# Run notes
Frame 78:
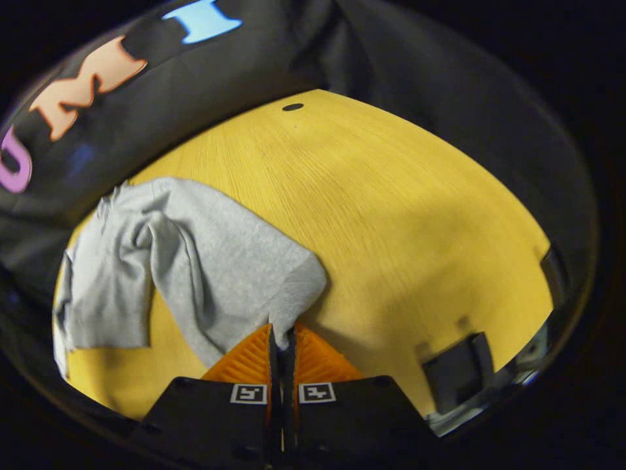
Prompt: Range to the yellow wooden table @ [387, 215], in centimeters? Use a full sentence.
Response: The yellow wooden table @ [387, 215] appears at a camera distance of 21.1 centimetres.

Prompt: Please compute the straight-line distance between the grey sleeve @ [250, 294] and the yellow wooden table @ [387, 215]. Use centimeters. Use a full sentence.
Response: The direct distance between the grey sleeve @ [250, 294] and the yellow wooden table @ [387, 215] works out to 16.4 centimetres.

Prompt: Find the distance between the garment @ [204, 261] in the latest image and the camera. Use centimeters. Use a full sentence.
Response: The garment @ [204, 261] in the latest image appears at a camera distance of 21.1 centimetres.

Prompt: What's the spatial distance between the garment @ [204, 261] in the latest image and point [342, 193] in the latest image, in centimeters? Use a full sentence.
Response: The garment @ [204, 261] in the latest image and point [342, 193] in the latest image are 18.3 centimetres apart.

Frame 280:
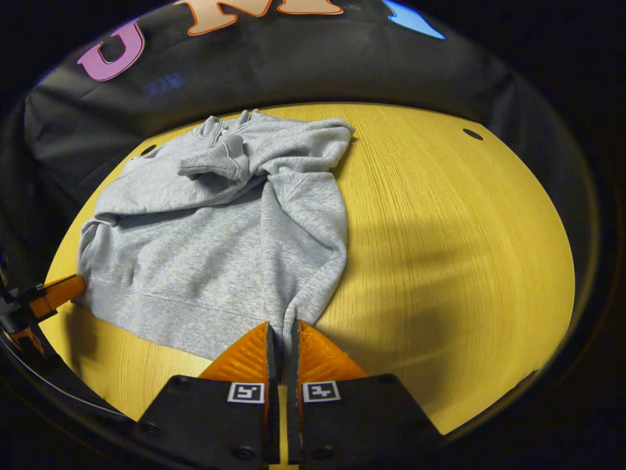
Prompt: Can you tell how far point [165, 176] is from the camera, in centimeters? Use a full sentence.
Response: By my estimate, point [165, 176] is 22.8 centimetres from the camera.

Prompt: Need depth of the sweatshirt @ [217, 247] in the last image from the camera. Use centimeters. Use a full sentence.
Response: The camera depth at the sweatshirt @ [217, 247] in the last image is 17.8 centimetres.

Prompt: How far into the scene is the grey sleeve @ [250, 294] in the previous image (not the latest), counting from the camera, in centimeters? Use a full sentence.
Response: The camera depth at the grey sleeve @ [250, 294] in the previous image (not the latest) is 18.4 centimetres.

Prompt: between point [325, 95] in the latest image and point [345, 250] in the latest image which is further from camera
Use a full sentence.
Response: Of the two, point [325, 95] in the latest image and point [345, 250] in the latest image, the farther is point [325, 95] in the latest image.

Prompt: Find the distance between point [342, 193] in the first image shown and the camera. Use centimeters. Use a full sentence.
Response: In camera coordinates, point [342, 193] in the first image shown has a depth of 24.1 centimetres.

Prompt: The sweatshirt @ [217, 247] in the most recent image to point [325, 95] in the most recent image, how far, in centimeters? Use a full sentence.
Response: Between the sweatshirt @ [217, 247] in the most recent image and point [325, 95] in the most recent image, the distance is 50.9 centimetres.

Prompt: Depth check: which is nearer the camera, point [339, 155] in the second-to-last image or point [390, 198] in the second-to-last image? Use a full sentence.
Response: Depth-wise, of point [339, 155] in the second-to-last image and point [390, 198] in the second-to-last image, the nearer is point [390, 198] in the second-to-last image.

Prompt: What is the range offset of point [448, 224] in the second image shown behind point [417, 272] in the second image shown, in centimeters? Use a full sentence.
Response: The range offset of point [448, 224] in the second image shown beyond point [417, 272] in the second image shown is 2.9 centimetres.

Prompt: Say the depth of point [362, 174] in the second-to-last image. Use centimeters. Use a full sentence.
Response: Looking through the camera, point [362, 174] in the second-to-last image is about 25.4 centimetres away.

